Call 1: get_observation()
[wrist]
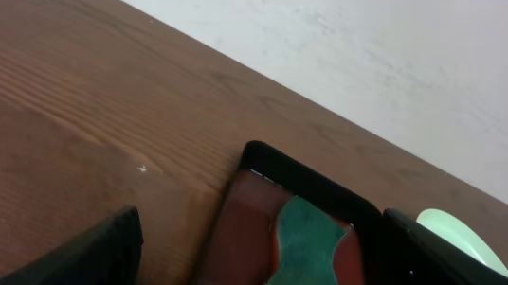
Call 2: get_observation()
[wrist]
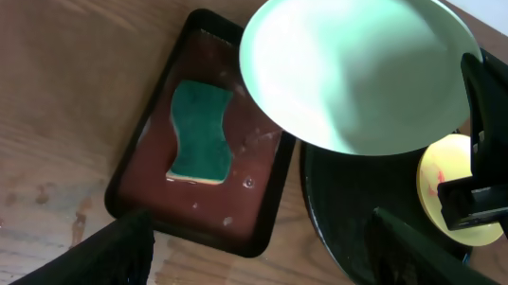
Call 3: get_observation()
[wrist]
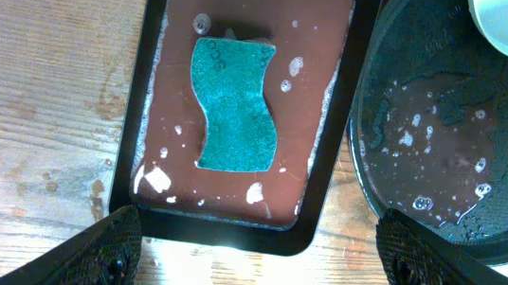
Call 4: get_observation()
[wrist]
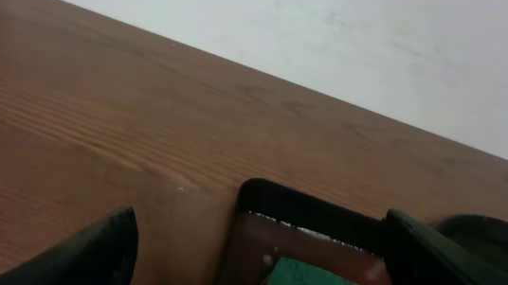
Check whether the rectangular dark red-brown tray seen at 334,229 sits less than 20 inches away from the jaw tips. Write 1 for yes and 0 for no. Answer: 1
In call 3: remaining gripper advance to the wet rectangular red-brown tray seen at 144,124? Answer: about 7.2 inches
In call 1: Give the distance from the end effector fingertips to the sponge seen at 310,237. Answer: about 8.6 inches
